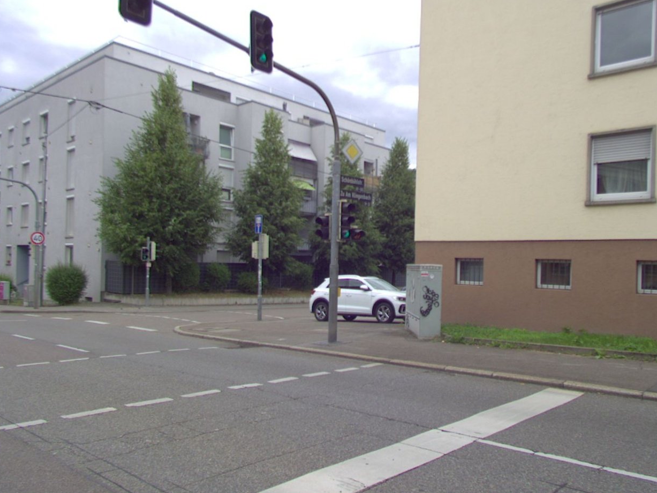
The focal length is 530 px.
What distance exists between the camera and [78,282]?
86.9 ft

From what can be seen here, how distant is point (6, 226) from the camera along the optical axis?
39395 millimetres

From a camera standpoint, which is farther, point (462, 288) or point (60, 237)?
point (60, 237)

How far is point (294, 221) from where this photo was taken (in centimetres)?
3048

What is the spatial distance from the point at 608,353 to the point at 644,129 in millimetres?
5354

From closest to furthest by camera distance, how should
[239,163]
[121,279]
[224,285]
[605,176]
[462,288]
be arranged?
[605,176], [462,288], [121,279], [224,285], [239,163]

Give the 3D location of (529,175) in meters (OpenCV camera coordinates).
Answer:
(5.03, -1.72, 13.23)

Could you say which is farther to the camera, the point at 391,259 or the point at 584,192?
the point at 391,259

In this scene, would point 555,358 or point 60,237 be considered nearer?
point 555,358

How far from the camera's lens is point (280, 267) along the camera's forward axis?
33.9m

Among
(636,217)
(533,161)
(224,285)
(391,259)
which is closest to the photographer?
(636,217)

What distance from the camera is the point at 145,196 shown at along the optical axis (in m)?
26.5

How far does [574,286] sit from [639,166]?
9.77 feet

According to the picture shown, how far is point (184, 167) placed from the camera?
28.0 metres

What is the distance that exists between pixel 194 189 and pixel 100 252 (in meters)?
6.19

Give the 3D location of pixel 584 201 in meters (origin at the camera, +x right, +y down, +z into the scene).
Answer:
(5.98, -1.01, 12.33)

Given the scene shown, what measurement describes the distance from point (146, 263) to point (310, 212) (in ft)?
53.5

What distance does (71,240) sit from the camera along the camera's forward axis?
31280 mm

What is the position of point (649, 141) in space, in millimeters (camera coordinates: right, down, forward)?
(6965, -2196, 11433)

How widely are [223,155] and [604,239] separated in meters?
29.9

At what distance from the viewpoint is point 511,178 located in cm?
1356

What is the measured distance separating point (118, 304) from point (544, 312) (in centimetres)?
2180

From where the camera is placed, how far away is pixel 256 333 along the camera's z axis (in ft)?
46.5
